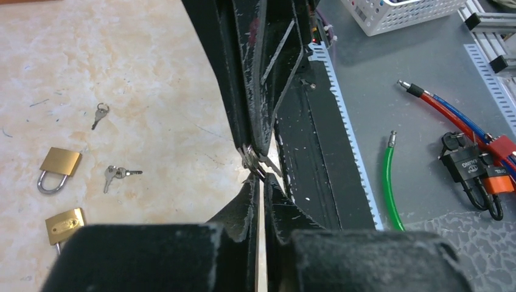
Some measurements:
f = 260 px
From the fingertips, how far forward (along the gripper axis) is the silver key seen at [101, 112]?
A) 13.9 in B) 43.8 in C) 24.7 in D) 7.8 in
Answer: D
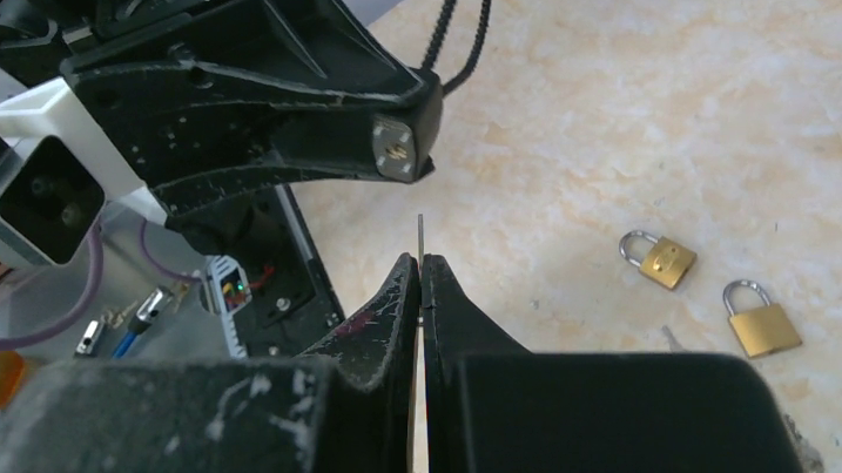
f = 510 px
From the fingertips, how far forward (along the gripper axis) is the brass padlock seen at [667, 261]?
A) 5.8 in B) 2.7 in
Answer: A
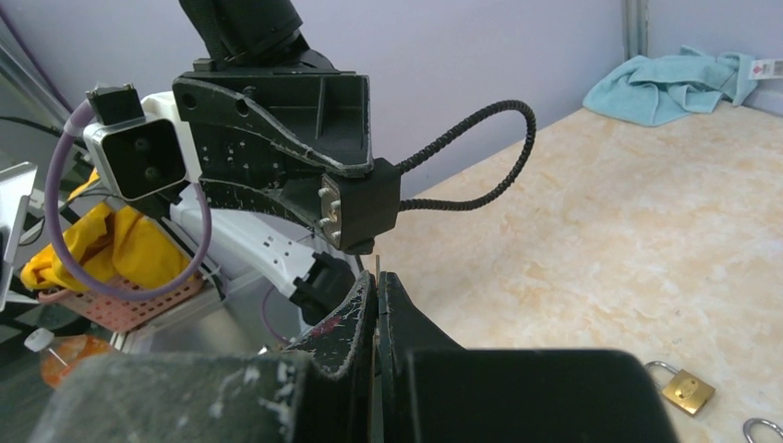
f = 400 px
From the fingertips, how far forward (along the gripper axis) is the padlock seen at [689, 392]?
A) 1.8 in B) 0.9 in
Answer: A
